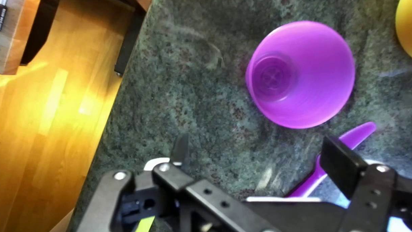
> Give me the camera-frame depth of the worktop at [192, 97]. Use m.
Maybe 0.26 m.
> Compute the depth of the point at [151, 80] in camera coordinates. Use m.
0.26 m, roughly.
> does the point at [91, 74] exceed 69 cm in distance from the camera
yep
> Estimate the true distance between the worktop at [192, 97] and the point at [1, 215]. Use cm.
My estimate is 157 cm.
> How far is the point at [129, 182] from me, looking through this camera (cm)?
Roughly 10 cm from the viewpoint.
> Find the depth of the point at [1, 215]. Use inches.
Around 51 in.
